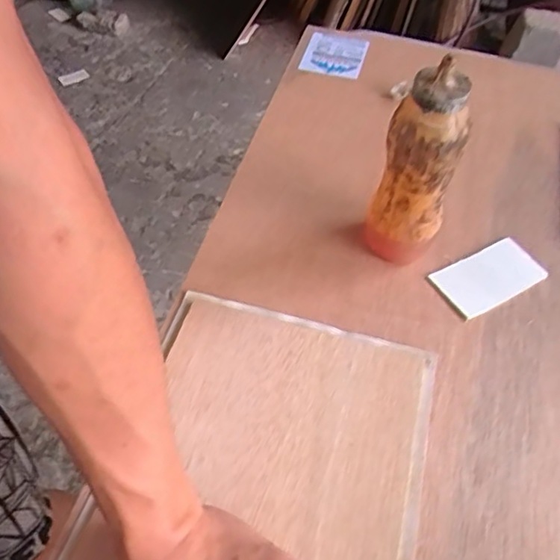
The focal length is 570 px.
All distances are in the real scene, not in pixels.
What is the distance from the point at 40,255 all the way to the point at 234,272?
0.30 m

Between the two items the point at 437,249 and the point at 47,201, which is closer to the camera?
the point at 47,201

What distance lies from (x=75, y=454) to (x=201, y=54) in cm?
216.4

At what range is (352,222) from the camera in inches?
20.84

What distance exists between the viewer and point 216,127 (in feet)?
6.27

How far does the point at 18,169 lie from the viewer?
0.18m

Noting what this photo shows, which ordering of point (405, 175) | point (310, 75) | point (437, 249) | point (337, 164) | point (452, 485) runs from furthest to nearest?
point (310, 75)
point (337, 164)
point (437, 249)
point (405, 175)
point (452, 485)

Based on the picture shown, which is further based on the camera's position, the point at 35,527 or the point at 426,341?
the point at 35,527

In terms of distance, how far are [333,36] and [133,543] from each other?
66.2 cm

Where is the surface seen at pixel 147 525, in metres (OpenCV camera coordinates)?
(-0.068, 0.126, 0.292)

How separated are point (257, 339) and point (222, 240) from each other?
0.11 metres

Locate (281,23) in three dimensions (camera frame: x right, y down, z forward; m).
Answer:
(0.008, -1.040, 2.304)

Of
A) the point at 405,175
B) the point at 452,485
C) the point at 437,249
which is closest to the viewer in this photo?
the point at 452,485

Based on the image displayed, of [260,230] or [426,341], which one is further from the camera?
[260,230]

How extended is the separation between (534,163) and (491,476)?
0.34 metres

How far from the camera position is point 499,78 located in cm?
65.6

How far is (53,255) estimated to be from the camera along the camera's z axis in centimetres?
19.5

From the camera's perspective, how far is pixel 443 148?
398mm

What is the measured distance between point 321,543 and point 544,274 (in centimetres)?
30.3

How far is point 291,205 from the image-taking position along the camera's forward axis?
0.55m

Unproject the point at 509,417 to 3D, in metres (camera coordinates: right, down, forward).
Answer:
(0.168, 0.100, 0.416)

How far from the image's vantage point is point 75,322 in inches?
8.43

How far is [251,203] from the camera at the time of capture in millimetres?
552
